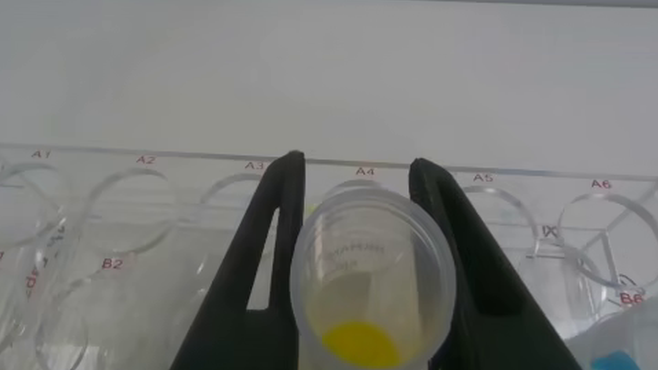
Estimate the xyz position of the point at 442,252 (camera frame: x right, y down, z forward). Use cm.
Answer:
(2.1, 1.2, 8.3)

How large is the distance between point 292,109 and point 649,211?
0.186 metres

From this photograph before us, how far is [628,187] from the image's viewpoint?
0.223 metres

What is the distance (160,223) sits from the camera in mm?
212

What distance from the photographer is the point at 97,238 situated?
208mm

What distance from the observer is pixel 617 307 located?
192 mm

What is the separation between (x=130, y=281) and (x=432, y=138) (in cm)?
16.5

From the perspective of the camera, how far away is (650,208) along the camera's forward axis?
0.217 m

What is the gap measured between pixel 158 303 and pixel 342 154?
114 millimetres

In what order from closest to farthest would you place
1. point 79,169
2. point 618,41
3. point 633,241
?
point 633,241, point 79,169, point 618,41

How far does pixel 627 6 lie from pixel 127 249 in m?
0.333

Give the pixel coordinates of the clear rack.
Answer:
(6, 180)

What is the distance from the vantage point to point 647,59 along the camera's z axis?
0.269 metres

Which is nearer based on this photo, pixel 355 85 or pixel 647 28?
pixel 355 85

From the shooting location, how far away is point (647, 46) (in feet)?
0.904

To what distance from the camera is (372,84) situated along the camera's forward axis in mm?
261

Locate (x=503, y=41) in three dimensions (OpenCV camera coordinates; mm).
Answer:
(107, -88, 278)

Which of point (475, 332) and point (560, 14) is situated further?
point (560, 14)
